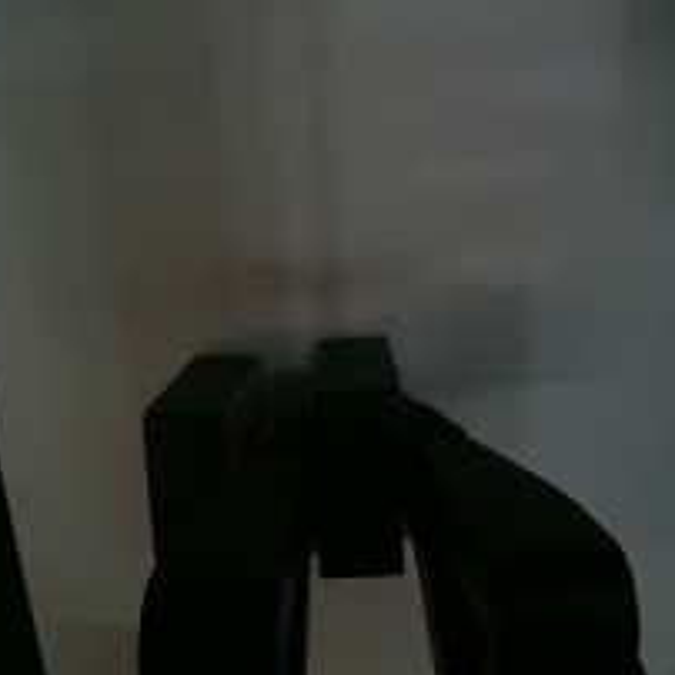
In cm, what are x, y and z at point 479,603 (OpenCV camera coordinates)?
(2.1, 3.0, 7.8)

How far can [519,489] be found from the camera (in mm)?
90

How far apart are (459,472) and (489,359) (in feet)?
0.199

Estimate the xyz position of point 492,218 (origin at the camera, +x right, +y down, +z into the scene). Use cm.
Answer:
(4.3, -2.5, 14.7)

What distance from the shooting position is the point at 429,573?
112mm

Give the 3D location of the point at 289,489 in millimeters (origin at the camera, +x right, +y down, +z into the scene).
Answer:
(-9, 21, 96)

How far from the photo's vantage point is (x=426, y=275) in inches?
5.91

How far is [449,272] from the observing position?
0.492ft

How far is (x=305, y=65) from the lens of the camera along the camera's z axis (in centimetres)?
14.0

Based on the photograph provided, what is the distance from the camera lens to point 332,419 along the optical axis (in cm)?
11.5

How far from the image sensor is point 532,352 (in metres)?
0.152

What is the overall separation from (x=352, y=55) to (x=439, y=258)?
1.87 inches

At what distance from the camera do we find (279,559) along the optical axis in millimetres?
76

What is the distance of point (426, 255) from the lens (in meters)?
0.149
